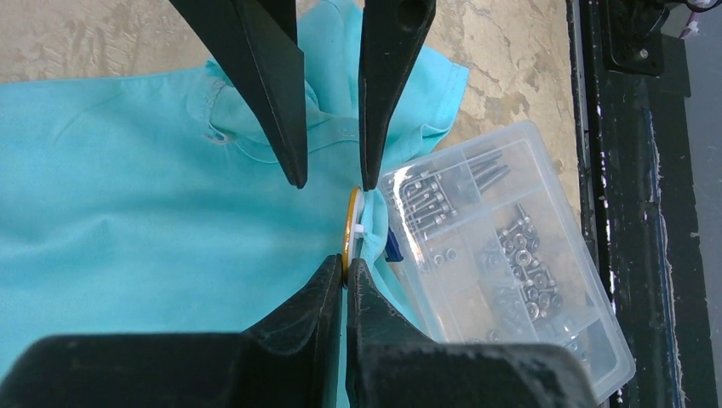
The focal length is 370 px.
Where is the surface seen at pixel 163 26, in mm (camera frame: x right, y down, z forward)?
(-134, -118, 240)

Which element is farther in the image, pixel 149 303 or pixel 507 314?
pixel 507 314

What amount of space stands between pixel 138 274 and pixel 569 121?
0.365 m

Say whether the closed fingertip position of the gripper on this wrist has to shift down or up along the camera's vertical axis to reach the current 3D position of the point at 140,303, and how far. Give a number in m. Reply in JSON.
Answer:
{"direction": "down", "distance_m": 0.032}

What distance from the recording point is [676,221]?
0.355 metres

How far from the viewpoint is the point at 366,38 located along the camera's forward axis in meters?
0.099

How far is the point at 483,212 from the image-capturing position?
257 mm

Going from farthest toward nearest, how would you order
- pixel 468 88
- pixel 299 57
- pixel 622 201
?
pixel 622 201 > pixel 468 88 > pixel 299 57

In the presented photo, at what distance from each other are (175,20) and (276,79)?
0.181m

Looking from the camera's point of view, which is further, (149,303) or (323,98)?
(323,98)

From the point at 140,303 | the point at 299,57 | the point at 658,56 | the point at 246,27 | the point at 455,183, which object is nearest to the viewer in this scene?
the point at 246,27

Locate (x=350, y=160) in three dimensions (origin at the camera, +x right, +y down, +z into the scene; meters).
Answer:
(-0.010, -0.030, 0.248)

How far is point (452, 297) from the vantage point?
0.869ft

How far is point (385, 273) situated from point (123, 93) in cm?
19.8

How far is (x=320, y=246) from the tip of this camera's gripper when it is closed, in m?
0.097

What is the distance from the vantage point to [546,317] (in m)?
0.269

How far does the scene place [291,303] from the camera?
96 mm

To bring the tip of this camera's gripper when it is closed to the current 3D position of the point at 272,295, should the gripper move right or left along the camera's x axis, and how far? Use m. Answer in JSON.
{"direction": "left", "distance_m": 0.052}

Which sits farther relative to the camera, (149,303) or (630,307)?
(630,307)

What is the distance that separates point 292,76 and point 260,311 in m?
0.155

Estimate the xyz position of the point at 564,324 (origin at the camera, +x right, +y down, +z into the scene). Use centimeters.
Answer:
(14.6, 8.7, 26.7)

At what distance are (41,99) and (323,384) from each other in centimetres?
24.0

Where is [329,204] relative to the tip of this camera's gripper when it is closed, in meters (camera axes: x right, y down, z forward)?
(-0.017, -0.025, 0.097)

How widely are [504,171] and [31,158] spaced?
28.9 cm

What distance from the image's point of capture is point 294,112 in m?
0.136

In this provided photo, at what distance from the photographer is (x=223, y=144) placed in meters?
0.236

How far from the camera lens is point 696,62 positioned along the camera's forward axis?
0.400m
